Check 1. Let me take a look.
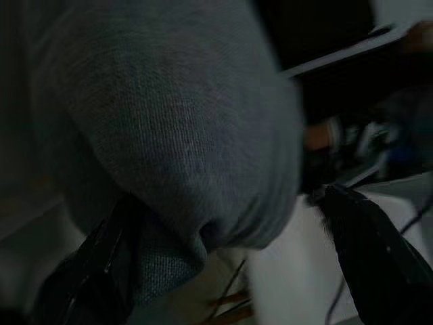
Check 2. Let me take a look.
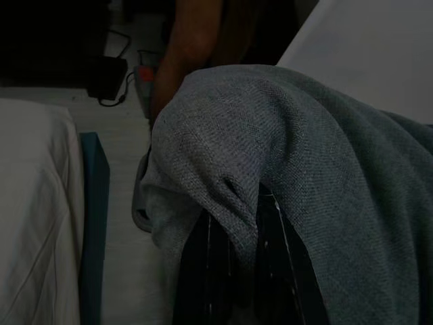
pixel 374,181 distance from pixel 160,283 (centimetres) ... 78
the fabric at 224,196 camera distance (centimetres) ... 8
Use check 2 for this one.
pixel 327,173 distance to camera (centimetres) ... 10
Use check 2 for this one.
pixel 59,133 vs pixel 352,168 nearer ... pixel 352,168
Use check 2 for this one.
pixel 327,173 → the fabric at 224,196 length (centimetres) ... 5
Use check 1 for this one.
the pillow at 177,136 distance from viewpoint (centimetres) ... 8
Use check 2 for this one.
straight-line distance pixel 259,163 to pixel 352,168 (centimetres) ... 5
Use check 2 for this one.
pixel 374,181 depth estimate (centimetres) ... 12
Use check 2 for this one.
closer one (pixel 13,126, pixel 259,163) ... pixel 259,163
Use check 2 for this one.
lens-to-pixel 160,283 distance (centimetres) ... 78
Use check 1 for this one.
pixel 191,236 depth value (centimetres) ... 9
